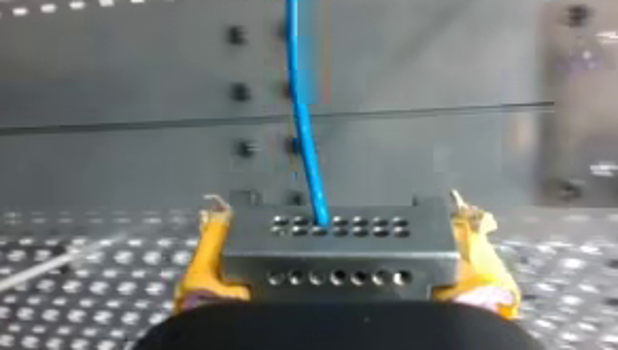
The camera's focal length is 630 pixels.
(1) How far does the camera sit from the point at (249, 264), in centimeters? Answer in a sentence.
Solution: Its depth is about 11.7 centimeters.
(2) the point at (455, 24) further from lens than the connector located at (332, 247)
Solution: Yes
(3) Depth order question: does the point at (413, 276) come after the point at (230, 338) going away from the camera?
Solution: Yes
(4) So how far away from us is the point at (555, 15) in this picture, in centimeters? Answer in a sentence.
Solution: The depth is 29.7 centimeters.
